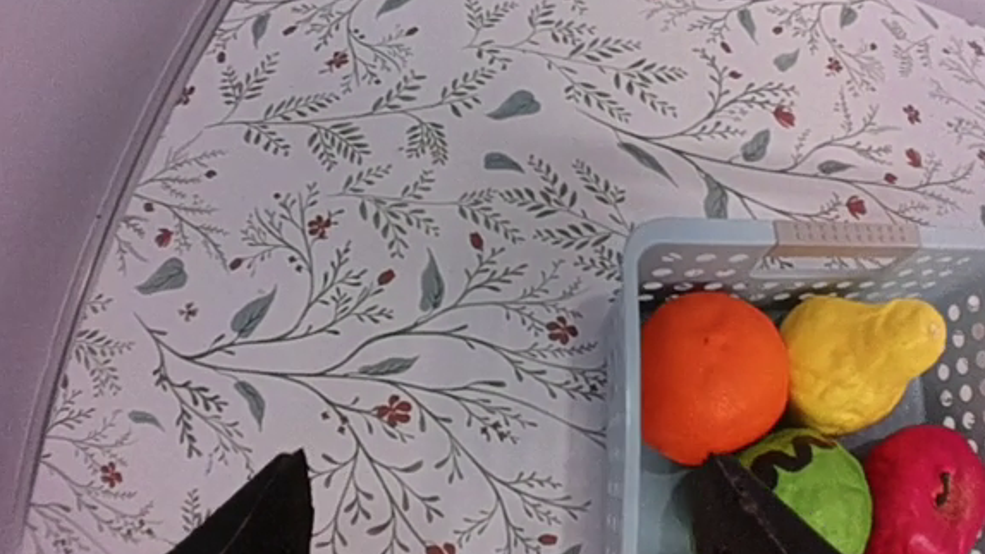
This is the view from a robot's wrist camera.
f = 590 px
### If we moved the light blue lattice basket @ x=978, y=391 instead of the camera, which way sideways would it need to go to be horizontally centred in the photo?
left

### right or left: gripper position relative to the red apple in the photo?
left

